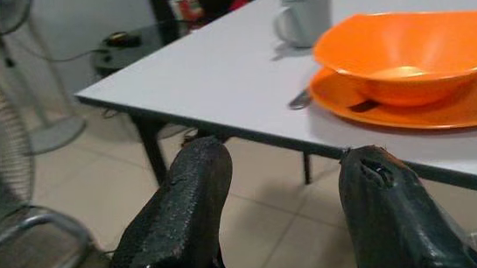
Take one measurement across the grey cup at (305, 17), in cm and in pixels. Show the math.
Actual size ≈ 8.6 cm
Endpoints: (276, 17), (330, 17)
Size in pixels = 330 − 276 = 54 px
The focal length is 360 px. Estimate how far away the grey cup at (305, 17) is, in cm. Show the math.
Depth = focal length × actual size ÷ size in pixels = 360 × 8.6 ÷ 54 = 57.3 cm
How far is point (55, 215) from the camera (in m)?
0.70
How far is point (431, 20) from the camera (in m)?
0.41
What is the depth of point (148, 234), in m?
0.06
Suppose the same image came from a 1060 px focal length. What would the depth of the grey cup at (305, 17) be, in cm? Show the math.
Depth = focal length × actual size ÷ size in pixels = 1060 × 8.6 ÷ 54 = 168.8 cm
